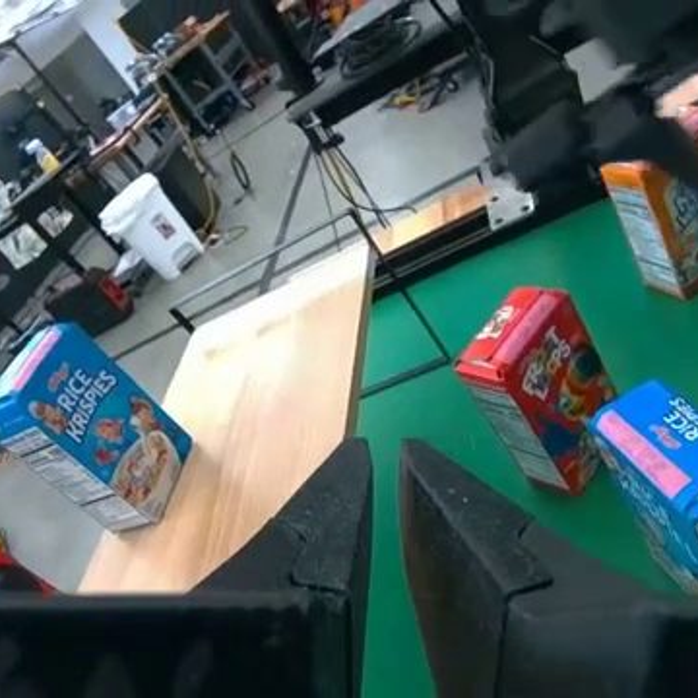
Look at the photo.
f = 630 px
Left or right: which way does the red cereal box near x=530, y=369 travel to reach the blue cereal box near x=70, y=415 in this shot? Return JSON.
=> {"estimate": "left"}
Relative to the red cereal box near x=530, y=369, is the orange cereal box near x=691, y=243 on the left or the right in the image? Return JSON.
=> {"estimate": "right"}
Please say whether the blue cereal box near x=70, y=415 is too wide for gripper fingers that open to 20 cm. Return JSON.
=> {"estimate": false}
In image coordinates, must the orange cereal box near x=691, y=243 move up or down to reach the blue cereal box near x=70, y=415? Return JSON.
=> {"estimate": "down"}
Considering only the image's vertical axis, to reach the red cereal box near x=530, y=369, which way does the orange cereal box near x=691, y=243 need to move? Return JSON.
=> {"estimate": "down"}
